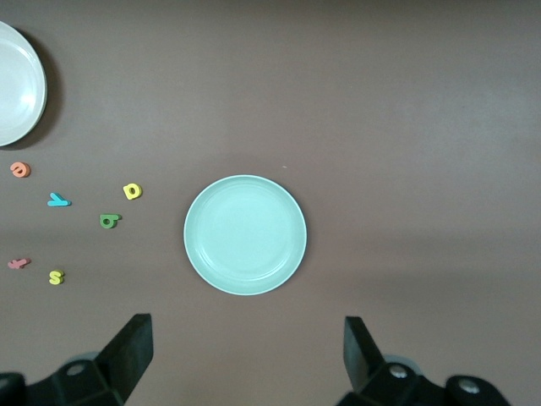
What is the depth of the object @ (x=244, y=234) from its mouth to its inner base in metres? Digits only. 0.018
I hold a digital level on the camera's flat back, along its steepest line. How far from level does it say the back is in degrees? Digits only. 7
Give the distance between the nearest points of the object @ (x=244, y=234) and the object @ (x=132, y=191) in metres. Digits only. 0.091
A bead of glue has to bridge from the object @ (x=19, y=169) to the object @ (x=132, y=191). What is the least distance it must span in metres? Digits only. 0.166
